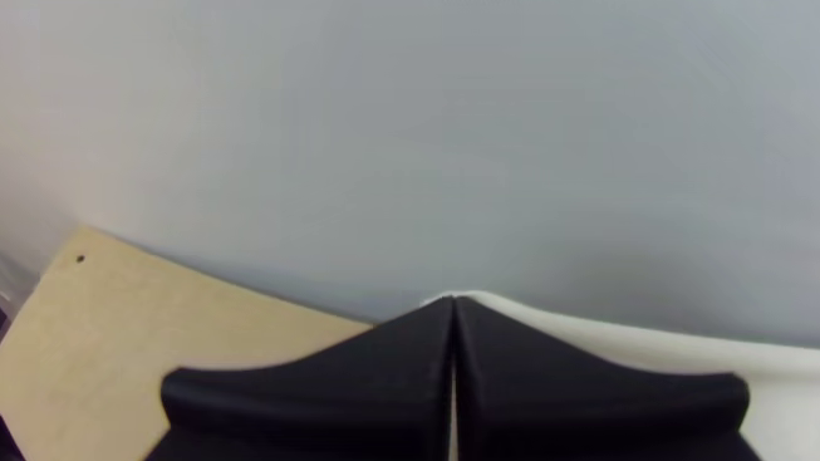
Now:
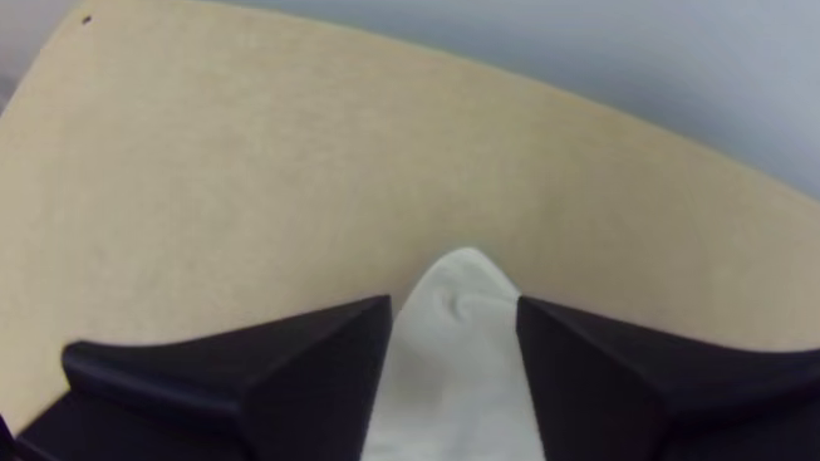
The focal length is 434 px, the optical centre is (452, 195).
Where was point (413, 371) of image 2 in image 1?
out of view
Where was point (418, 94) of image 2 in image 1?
hidden
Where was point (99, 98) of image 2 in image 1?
[95, 345]
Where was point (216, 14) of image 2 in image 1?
[193, 281]
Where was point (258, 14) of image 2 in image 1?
[228, 286]
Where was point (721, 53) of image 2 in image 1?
[658, 290]
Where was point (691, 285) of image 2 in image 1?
out of view
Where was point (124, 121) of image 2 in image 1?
[119, 373]
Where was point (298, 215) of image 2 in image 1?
out of view
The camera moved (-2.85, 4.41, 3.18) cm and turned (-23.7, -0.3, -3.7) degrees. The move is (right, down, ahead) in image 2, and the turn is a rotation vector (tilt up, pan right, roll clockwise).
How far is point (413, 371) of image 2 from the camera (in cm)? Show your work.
In image 1: out of view, so can't triangulate
Estimated depth ≈ 14.5 cm
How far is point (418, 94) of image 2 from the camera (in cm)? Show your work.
In image 1: hidden, so can't triangulate
Estimated depth ≈ 19.3 cm
